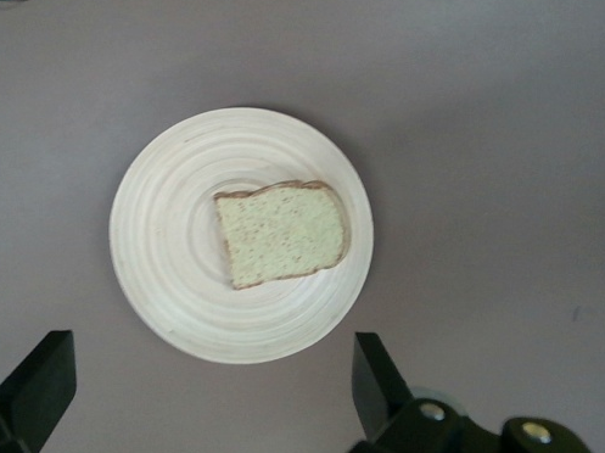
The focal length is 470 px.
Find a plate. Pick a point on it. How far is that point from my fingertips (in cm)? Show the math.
Where the fingertips would meet: pixel (214, 360), depth ≈ 16.4 cm
Plate: pixel (171, 262), depth ≈ 56.3 cm
Ahead = object depth - fingertip depth = 56.3 - 16.4 = 39.9 cm
Right of the fingertips ≈ -7.6 cm
Down from the fingertips ≈ 3.4 cm
Distance = sqrt(ahead^2 + right^2 + down^2) = sqrt(39.9^2 + (-7.6)^2 + 3.4^2) = 40.8 cm
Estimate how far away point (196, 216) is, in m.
0.563
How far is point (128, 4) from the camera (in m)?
0.542
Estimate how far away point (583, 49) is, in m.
0.542
